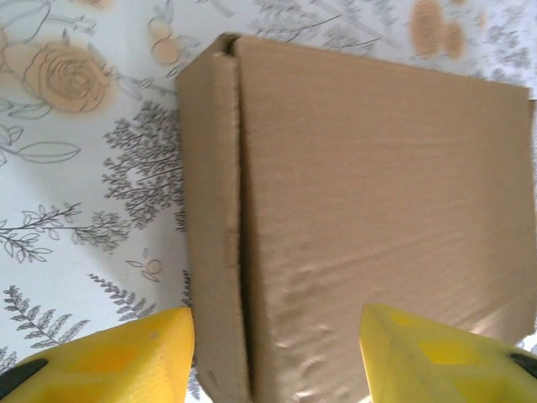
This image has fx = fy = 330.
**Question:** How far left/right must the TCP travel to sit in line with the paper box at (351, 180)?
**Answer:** right 0.03 meters

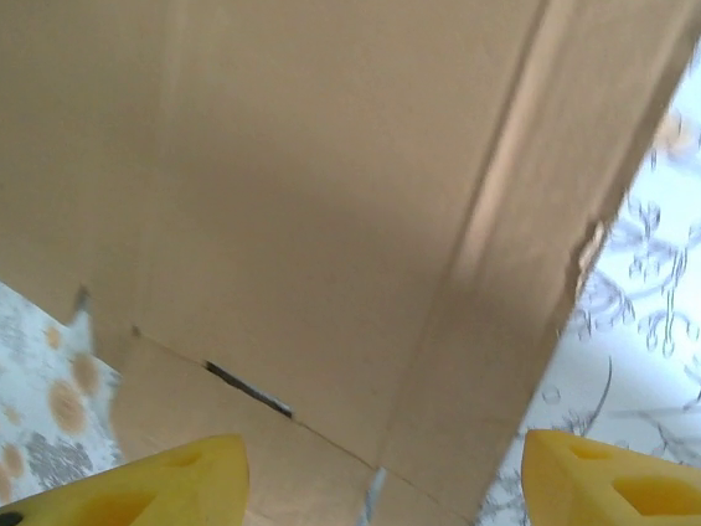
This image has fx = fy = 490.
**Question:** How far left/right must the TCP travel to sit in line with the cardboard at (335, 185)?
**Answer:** left 0.02 meters

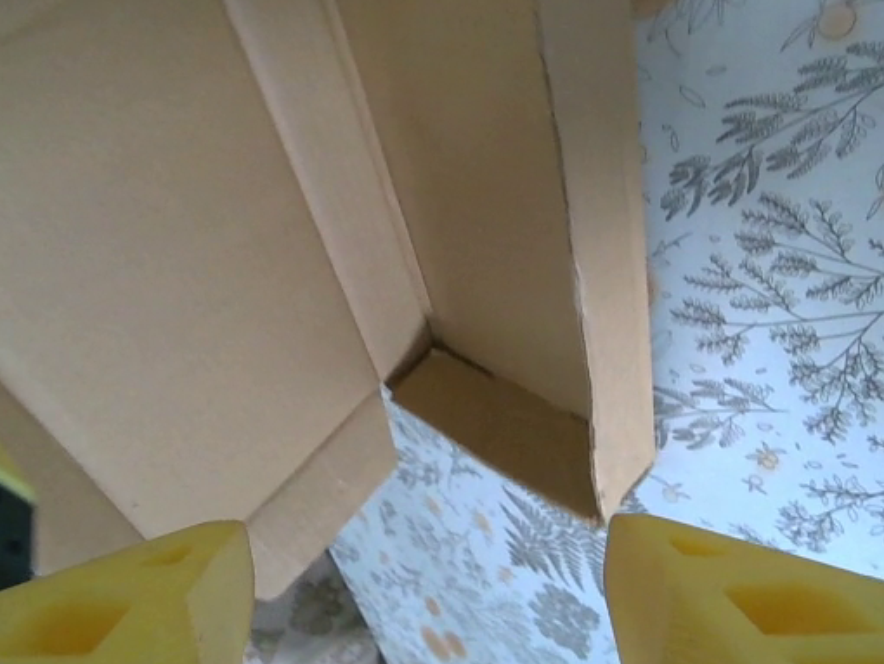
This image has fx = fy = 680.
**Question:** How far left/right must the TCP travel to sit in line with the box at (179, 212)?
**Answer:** left 0.10 meters

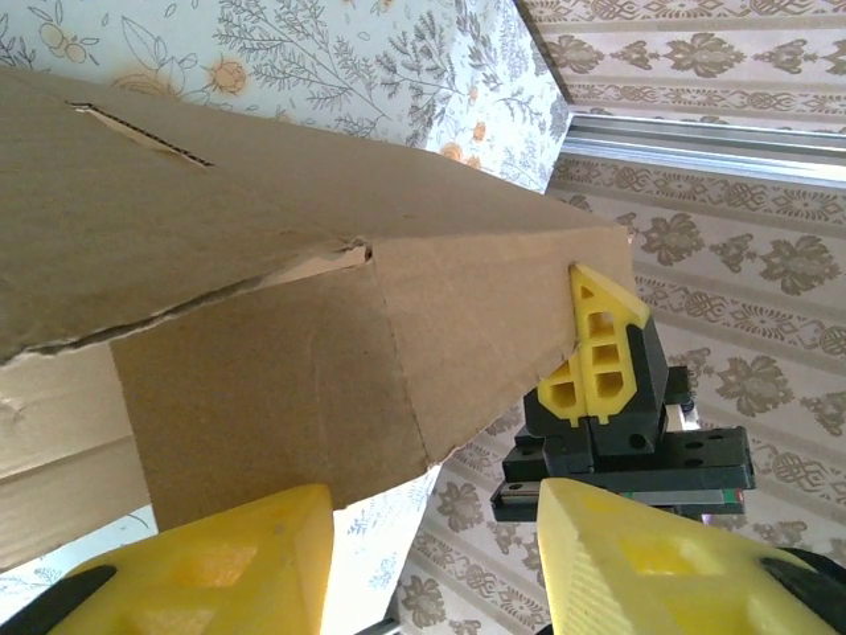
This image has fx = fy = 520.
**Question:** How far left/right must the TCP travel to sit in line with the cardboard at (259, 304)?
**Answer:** left 0.03 meters

